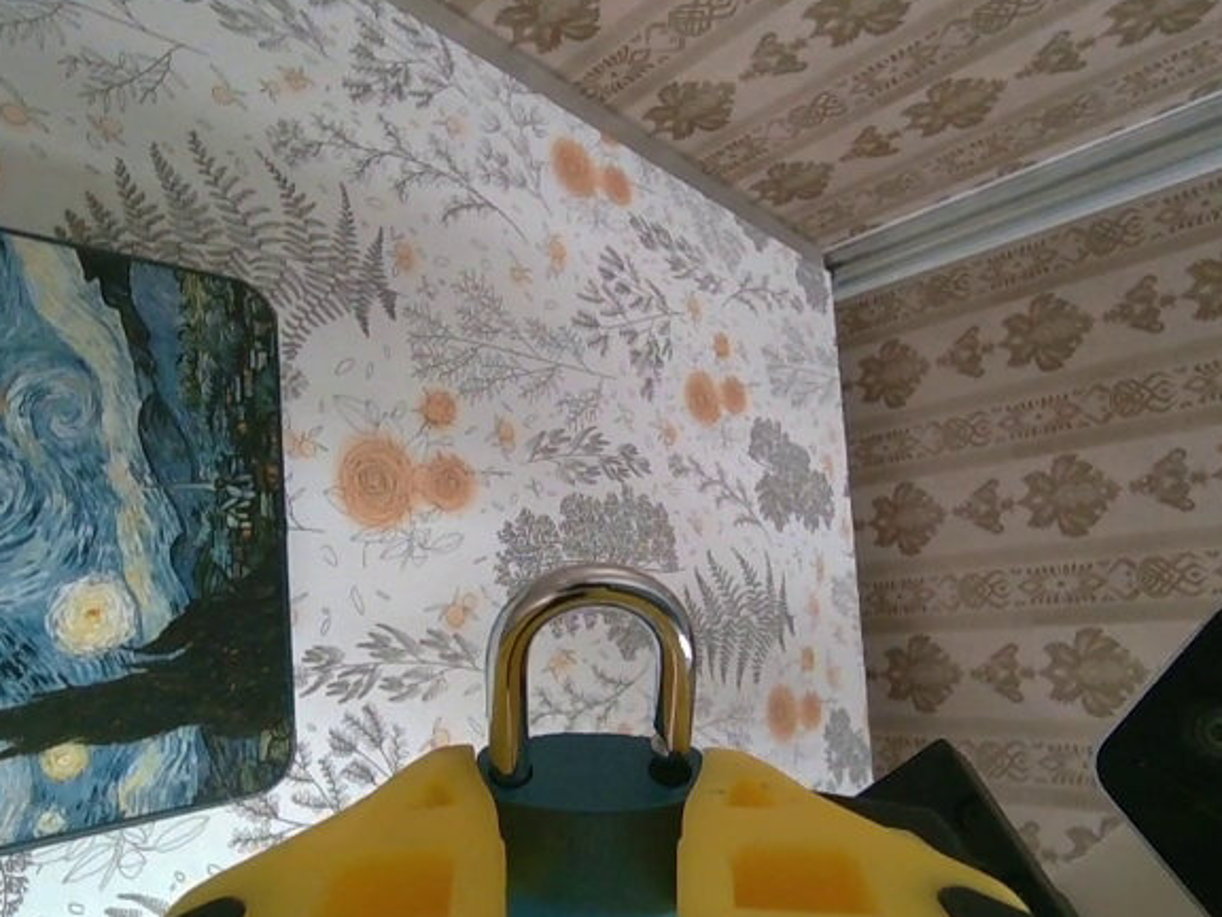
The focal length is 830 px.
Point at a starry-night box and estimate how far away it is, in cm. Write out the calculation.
Pixel: (37, 540)
Endpoints: (91, 249), (91, 833)
Apparent size = 833 − 249 = 584 px
Physical size ≈ 17.2 cm
Distance = focal length × physical size ÷ apparent size = 830 × 17.2 ÷ 584 = 24.4 cm
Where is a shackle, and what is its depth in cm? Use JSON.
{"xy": [505, 690], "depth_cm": 8.8}
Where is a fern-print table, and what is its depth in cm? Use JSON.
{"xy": [588, 306], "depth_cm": 54.0}
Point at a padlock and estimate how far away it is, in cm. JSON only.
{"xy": [588, 858], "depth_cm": 8.4}
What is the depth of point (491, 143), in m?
0.497
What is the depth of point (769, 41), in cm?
55.8
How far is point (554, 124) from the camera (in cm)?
54.3
